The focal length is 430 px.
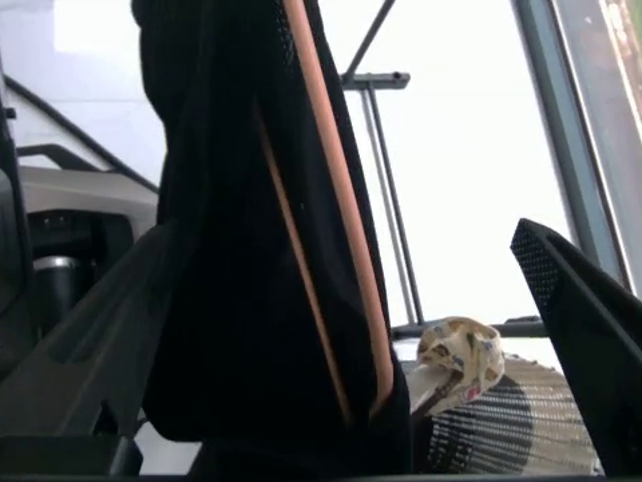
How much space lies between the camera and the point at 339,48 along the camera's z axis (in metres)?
1.297

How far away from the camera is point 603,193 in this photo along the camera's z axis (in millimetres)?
1356

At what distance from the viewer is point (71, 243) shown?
2.163ft

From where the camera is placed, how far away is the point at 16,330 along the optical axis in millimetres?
378

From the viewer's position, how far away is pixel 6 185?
365 mm
